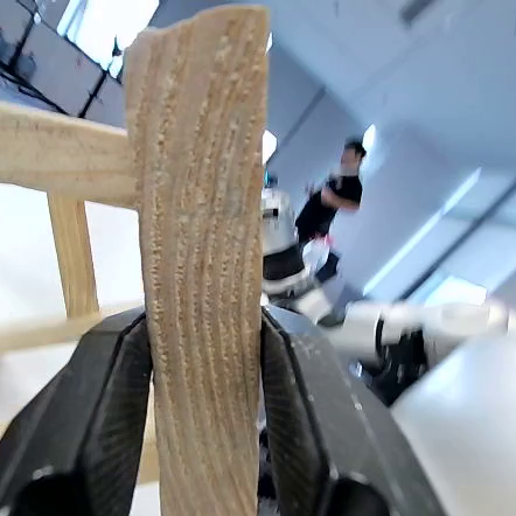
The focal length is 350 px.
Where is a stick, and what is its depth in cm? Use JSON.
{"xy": [195, 75], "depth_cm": 7.2}
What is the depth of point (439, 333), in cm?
32.9
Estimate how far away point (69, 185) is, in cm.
12.1
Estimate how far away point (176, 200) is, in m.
0.08
